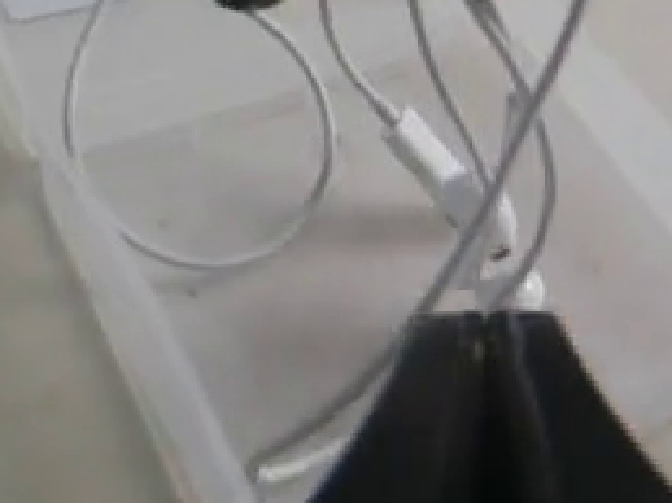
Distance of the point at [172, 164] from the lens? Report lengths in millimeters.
around 242 mm
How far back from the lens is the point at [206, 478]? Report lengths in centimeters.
around 20.5 cm
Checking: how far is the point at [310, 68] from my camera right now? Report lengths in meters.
around 0.261 m
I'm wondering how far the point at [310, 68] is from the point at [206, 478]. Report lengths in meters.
around 0.092 m
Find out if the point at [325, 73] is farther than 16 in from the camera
no
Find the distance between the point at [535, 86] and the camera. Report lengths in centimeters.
around 26.4 cm
